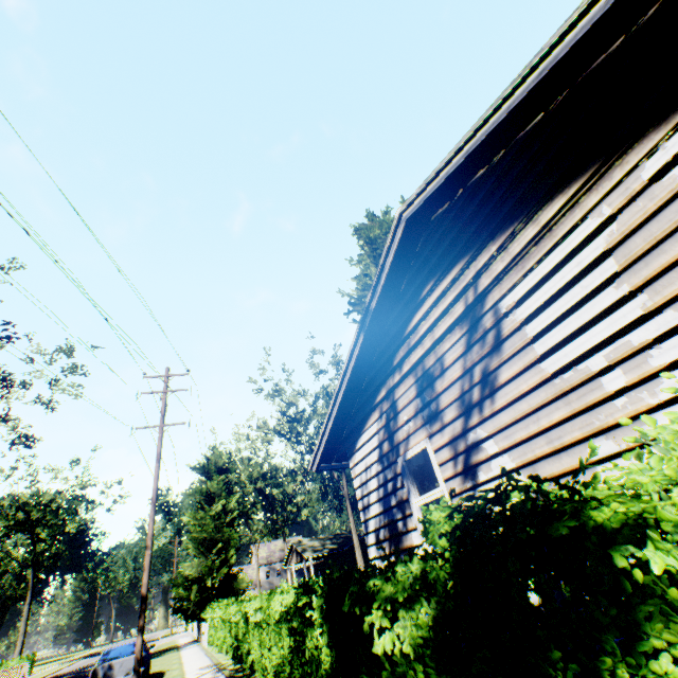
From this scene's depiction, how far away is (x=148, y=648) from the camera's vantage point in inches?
600

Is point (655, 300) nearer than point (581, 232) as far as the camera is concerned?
Yes

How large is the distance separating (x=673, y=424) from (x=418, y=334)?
14.8 ft

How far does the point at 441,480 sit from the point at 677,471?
156 inches

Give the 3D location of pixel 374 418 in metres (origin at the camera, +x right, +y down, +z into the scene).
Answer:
(0.75, 1.70, 7.20)

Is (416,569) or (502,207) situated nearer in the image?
(416,569)

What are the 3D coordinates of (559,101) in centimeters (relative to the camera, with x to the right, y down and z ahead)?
(249, -269, 383)

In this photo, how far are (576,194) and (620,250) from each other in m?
0.82

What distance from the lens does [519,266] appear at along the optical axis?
418 cm

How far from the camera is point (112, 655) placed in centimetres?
1322

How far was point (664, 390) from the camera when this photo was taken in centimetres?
158

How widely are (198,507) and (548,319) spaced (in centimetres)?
3868

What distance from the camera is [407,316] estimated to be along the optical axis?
20.7 ft

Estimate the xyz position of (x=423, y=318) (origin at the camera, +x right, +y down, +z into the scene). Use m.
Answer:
(1.46, -0.36, 5.88)

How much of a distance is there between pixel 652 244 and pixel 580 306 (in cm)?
77

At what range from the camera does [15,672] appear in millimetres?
33094

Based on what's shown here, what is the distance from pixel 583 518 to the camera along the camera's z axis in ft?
5.30

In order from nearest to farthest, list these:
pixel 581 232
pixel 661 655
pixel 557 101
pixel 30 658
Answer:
pixel 661 655
pixel 581 232
pixel 557 101
pixel 30 658

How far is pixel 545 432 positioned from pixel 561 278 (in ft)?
5.62

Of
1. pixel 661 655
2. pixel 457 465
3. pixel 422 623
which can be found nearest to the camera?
pixel 661 655

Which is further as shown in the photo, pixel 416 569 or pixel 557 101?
pixel 557 101

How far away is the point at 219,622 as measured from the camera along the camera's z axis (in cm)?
1892

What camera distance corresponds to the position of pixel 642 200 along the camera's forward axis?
306cm
